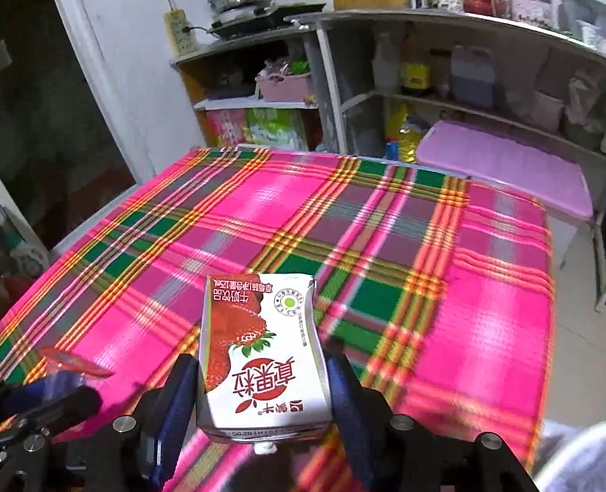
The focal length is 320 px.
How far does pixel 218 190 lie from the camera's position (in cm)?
42.9

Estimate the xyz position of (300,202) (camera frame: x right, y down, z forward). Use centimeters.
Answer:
(-0.3, -5.0, 36.6)

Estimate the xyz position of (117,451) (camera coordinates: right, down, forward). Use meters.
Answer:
(-0.044, 0.049, 0.055)

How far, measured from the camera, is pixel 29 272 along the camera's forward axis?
91.6cm

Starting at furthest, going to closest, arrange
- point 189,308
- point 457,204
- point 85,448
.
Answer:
point 457,204 > point 189,308 > point 85,448

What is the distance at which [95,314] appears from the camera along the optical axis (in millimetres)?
280

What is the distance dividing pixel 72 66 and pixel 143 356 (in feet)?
8.753

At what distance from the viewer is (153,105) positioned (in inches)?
46.50

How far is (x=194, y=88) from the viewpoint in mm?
1270

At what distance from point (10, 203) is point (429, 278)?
1415mm

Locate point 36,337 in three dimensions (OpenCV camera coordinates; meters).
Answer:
(-0.312, 0.100, 0.265)

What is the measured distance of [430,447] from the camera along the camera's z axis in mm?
64

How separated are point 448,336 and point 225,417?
0.568ft

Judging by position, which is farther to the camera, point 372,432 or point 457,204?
point 457,204

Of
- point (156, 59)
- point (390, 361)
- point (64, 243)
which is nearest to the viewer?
point (390, 361)

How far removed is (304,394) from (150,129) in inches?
55.74

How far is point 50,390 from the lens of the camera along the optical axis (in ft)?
0.403

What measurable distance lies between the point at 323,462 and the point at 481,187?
13.13 inches

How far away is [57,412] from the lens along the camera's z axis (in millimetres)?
107

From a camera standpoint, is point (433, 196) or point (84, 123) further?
point (84, 123)

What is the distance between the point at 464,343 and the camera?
0.655ft

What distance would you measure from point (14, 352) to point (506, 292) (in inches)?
20.91

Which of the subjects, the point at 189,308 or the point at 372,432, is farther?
the point at 189,308
